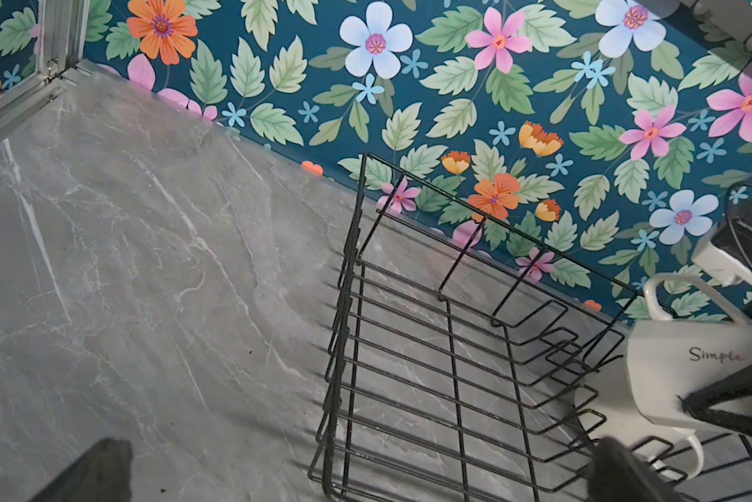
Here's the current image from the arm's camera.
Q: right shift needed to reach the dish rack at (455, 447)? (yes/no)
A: Yes
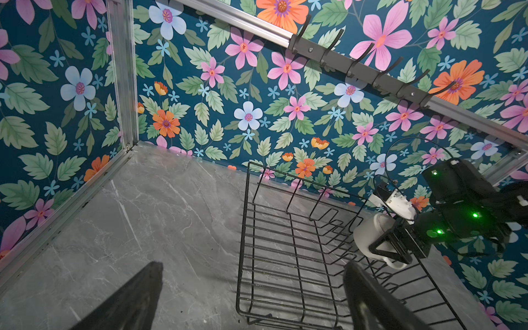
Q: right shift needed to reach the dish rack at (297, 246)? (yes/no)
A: Yes
